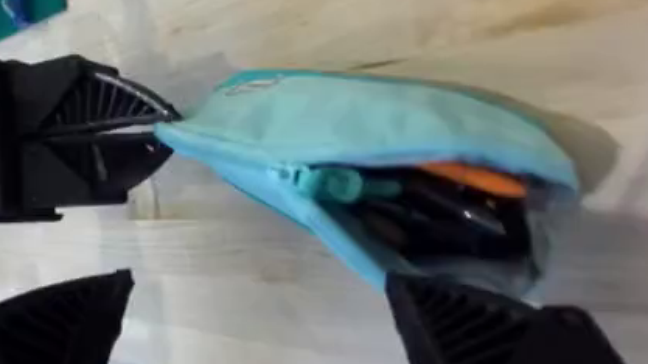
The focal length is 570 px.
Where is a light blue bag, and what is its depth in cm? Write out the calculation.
Location: (283, 122)
Edges: (212, 95), (540, 241)
Span in the image = √((540 - 212)² + (241 - 95)²) = 359 px
Actual span ≈ 19.5 cm
Distance from the camera = focal length · actual span / span in the image = 570 · 19.5 / 359 = 31.0 cm
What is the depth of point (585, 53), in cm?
26.5
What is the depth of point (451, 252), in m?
0.28
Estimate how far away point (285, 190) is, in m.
0.27
